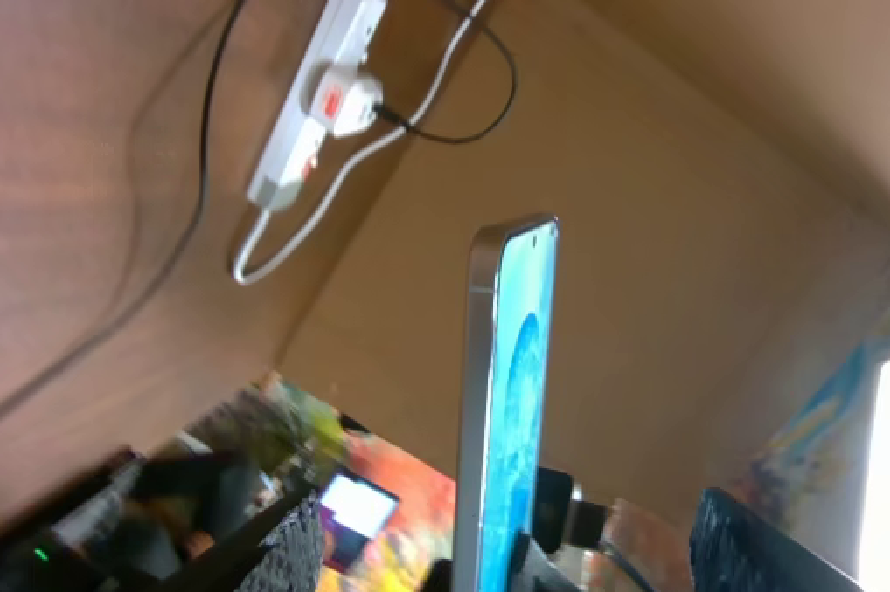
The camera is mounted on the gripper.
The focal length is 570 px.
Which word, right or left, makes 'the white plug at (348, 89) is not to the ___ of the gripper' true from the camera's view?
right
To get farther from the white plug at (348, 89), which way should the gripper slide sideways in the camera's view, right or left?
right
